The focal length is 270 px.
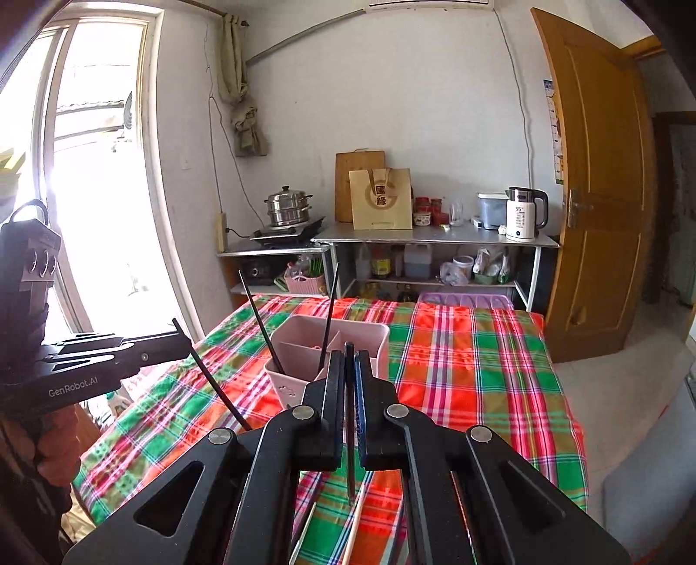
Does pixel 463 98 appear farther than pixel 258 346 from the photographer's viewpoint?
Yes

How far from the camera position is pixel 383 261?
1.571 metres

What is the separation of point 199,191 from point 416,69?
1.474 metres

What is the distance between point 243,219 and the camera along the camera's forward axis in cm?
166.2

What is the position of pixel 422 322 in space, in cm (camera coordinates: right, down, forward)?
(16.9, 6.7, 57.4)

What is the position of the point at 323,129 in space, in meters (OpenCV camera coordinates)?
(-0.140, -1.031, 1.472)

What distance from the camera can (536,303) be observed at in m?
1.114

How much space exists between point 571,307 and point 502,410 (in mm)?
1195

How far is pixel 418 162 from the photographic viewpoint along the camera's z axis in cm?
140.0

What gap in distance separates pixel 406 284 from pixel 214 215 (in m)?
1.254

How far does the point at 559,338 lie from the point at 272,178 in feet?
6.800

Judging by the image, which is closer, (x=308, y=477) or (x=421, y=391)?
(x=308, y=477)

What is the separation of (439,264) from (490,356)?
1169 millimetres

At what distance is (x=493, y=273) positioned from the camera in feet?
4.509

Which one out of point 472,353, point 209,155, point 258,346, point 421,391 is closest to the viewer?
point 421,391

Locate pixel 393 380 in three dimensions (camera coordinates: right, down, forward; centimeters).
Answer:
(7.8, 14.8, 42.5)

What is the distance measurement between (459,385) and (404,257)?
1202 mm

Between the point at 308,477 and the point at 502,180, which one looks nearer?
the point at 308,477

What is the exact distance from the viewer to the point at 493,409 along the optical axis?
0.329 metres

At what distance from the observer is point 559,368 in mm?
1139

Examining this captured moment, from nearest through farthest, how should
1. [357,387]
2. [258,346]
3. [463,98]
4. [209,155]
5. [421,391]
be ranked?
[357,387] < [421,391] < [258,346] < [463,98] < [209,155]

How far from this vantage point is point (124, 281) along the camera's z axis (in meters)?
2.932

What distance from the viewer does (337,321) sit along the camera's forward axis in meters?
0.366
